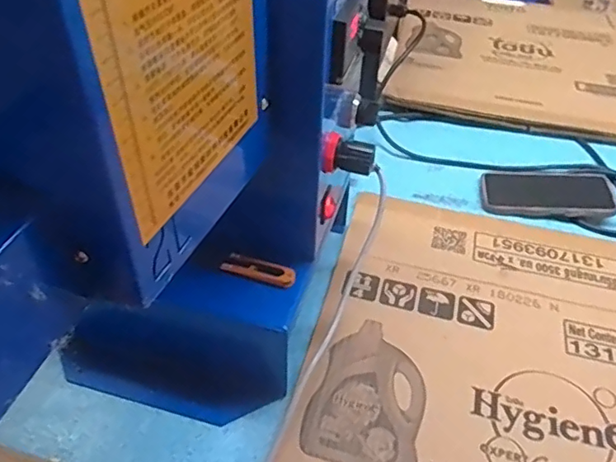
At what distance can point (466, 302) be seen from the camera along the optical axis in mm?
605

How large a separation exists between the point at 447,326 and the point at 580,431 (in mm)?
153

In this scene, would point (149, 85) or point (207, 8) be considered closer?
point (149, 85)

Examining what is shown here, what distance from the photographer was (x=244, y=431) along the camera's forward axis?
20.05 inches

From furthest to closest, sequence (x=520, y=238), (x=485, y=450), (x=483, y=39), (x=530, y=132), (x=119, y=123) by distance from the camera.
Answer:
(x=483, y=39) > (x=530, y=132) > (x=520, y=238) > (x=485, y=450) > (x=119, y=123)

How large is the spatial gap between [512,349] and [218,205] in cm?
35.6

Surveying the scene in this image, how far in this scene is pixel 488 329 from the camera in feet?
1.904

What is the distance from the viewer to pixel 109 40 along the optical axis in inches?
9.07

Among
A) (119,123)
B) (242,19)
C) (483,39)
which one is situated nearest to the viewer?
(119,123)

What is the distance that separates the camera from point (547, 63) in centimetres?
103.1

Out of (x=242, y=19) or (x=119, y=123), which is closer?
(x=119, y=123)

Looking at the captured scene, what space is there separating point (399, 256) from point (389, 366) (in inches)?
5.99

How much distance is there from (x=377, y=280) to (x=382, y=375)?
124 millimetres

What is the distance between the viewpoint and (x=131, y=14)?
0.238 metres

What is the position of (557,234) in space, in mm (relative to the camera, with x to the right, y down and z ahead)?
(315, 5, 696)

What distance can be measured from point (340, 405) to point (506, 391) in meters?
0.161

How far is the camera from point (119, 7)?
0.230 meters

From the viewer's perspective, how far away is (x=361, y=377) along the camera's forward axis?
53.1 cm

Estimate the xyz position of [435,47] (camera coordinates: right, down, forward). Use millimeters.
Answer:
(246, -353, 1059)

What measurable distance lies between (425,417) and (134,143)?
37.0 centimetres

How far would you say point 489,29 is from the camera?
112.9 centimetres

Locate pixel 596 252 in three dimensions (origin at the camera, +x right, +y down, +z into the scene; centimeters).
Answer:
(35.1, 2.6, 66.9)

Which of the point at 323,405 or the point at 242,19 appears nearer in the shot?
the point at 242,19
